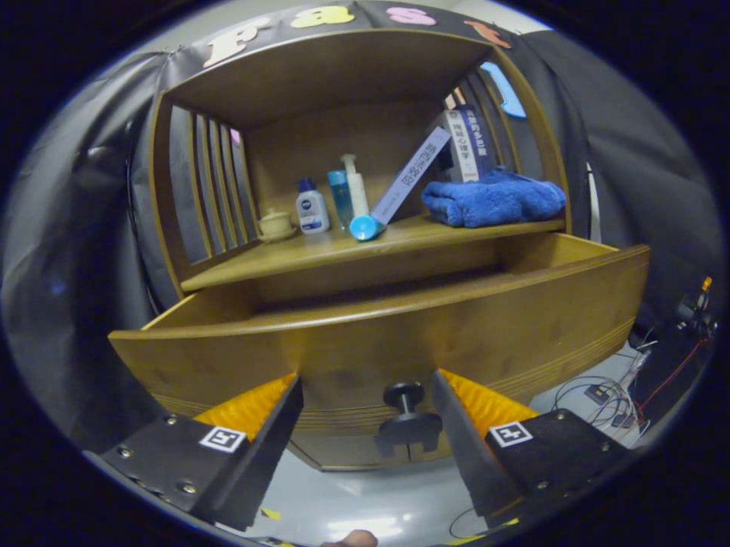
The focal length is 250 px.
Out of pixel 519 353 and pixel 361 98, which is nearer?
pixel 519 353

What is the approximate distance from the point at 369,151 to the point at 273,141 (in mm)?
255

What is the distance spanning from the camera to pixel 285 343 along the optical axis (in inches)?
5.20

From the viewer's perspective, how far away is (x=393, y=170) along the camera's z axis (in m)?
0.572

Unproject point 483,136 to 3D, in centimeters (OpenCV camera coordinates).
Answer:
(22.8, -31.2, 37.7)

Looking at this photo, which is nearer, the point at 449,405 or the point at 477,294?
the point at 449,405

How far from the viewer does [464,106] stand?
36.2 centimetres

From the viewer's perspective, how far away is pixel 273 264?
10.83 inches

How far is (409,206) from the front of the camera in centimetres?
59.0

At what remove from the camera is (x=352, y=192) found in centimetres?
51.5

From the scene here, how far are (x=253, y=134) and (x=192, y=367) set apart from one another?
2.173 feet

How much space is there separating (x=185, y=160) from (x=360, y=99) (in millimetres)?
529

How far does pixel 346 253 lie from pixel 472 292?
16.1cm

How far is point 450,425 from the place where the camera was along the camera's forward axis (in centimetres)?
9.2

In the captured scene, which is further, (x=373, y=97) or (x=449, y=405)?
(x=373, y=97)

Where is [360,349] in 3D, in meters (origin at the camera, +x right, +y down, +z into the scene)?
(-0.002, 0.049, 0.134)

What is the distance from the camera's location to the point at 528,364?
14.3 centimetres

